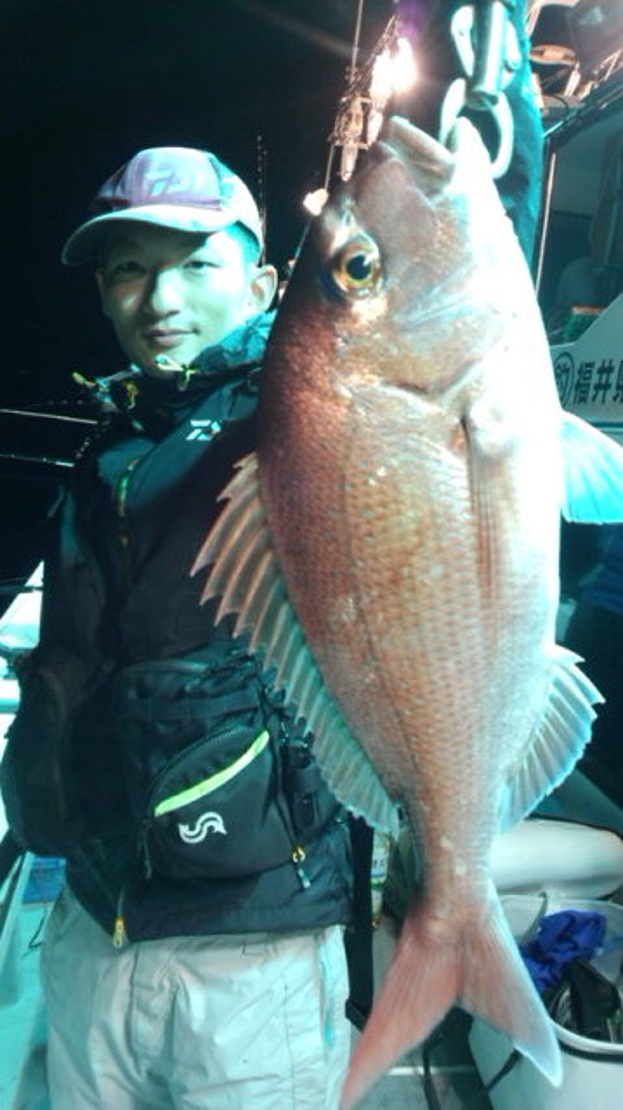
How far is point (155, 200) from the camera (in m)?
0.780
